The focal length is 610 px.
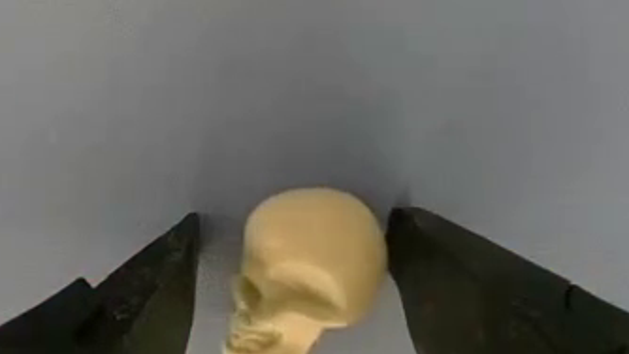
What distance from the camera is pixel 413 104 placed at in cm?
10.8

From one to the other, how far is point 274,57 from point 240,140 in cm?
1.6

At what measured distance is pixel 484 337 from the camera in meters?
0.079

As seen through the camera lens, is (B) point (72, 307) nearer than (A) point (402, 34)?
Yes

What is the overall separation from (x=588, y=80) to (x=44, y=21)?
9.3cm

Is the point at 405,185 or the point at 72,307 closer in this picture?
the point at 72,307

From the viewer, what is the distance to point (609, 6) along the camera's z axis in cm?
10.7

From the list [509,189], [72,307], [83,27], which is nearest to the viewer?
[72,307]

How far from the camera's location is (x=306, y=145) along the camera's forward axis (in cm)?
10.8

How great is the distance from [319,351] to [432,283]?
0.124ft

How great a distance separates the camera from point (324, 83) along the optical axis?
4.12 inches

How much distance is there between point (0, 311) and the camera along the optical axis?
111mm

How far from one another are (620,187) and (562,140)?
0.049 ft

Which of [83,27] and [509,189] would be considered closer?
[83,27]

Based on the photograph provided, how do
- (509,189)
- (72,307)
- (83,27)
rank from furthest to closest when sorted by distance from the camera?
(509,189) → (83,27) → (72,307)

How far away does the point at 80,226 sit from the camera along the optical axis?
10.7cm

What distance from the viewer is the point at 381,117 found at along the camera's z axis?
108mm

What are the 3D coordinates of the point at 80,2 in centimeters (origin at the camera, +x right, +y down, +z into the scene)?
(-3.9, -2.9, 9.4)

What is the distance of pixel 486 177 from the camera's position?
0.115m

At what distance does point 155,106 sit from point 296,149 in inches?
1.01

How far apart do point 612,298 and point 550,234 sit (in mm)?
19

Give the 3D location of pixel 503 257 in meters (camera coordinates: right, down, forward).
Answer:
(0.025, 0.010, 0.086)

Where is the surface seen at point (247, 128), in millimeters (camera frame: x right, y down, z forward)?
(-12, -8, 105)
